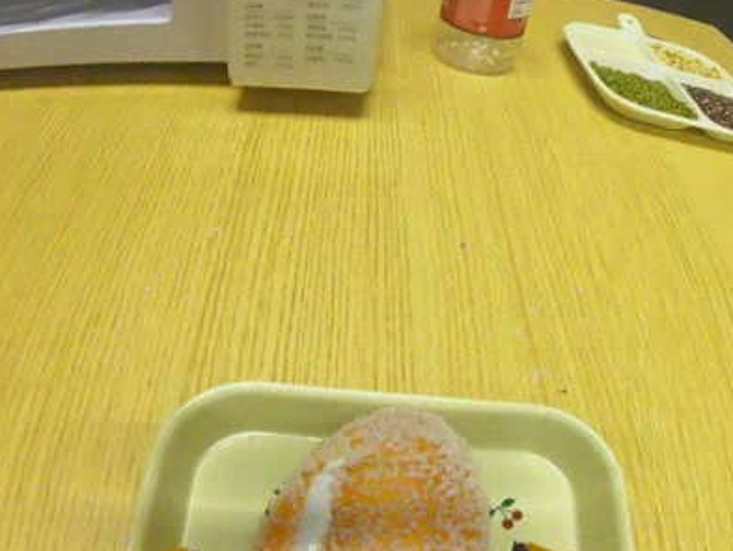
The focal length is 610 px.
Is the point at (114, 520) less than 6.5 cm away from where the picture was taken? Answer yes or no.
No
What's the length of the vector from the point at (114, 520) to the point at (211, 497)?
The distance is about 3.2 cm.
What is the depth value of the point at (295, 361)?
Roughly 20.5 cm from the viewpoint.
